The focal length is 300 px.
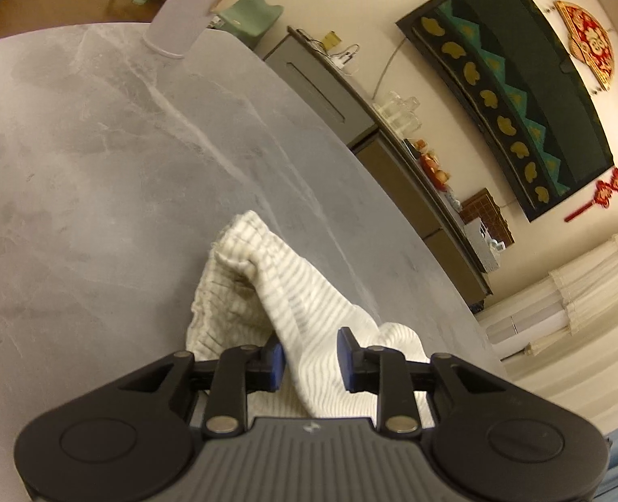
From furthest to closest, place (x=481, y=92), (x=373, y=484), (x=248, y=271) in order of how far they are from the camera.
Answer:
(x=481, y=92), (x=248, y=271), (x=373, y=484)

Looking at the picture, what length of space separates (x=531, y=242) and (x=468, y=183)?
0.638 meters

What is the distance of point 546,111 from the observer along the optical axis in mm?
1136

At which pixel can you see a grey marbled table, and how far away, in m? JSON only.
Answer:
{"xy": [108, 152], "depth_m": 0.144}

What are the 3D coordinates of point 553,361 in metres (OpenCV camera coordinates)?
(1.583, 0.695, 1.372)

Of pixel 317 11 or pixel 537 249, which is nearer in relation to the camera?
pixel 317 11

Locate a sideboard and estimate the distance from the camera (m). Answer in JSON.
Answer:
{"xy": [351, 111], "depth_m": 1.264}

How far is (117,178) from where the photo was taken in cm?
14.2

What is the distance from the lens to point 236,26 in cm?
117.0

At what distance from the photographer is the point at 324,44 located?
4.371ft

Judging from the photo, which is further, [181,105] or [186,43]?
[186,43]

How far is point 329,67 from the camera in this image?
1178 mm

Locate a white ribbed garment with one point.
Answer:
(270, 282)

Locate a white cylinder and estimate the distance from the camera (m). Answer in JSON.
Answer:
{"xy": [177, 27], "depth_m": 0.224}

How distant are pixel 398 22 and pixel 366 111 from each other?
1.930ft

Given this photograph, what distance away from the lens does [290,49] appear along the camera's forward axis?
3.850ft

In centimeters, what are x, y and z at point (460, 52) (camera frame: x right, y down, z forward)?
(76.7, -103.3, 115.4)

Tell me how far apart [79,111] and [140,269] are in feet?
0.390

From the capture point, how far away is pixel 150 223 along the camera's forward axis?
14.7cm

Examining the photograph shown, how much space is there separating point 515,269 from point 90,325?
2.253m

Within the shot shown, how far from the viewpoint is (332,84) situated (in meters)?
1.223
